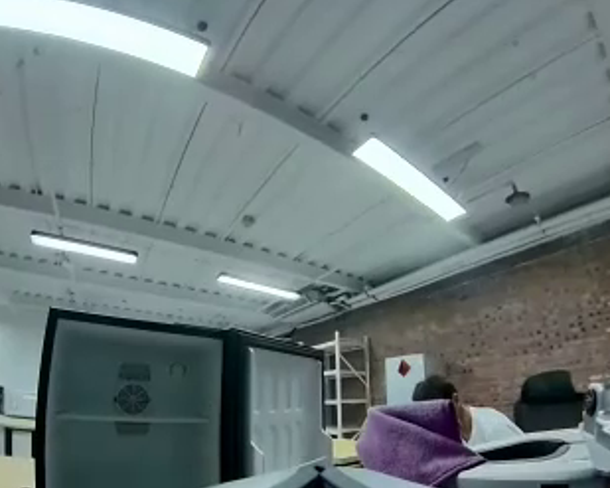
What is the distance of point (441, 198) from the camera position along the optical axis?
2.230 m

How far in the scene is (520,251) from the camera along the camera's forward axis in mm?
2891

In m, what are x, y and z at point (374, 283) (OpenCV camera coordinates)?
(1.074, 0.591, 4.548)

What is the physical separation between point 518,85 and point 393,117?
846 millimetres

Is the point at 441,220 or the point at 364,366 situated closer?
the point at 441,220

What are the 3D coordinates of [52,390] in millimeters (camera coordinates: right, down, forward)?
(-508, 253, 442)

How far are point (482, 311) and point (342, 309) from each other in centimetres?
216.2

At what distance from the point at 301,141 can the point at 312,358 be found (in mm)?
1549

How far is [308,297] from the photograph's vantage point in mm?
4533

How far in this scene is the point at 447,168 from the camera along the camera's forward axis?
7.902 feet

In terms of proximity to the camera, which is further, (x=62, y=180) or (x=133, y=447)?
(x=62, y=180)

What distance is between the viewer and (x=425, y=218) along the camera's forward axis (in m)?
3.061

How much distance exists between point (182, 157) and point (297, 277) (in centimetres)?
226.1

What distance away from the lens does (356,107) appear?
199.7cm

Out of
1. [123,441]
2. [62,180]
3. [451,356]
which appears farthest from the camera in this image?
[451,356]

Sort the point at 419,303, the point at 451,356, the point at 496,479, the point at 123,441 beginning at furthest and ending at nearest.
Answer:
the point at 419,303 → the point at 451,356 → the point at 123,441 → the point at 496,479

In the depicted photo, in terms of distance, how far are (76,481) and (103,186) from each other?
2686mm

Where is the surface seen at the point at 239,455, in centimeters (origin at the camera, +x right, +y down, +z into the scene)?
(-15.2, 45.4, 53.7)

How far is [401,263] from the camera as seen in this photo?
4063 mm

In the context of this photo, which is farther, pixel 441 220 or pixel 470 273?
pixel 470 273

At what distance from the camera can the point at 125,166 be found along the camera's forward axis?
238.2 centimetres

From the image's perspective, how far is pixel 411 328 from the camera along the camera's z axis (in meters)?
3.712

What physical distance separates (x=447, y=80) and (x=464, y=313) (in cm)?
256.0
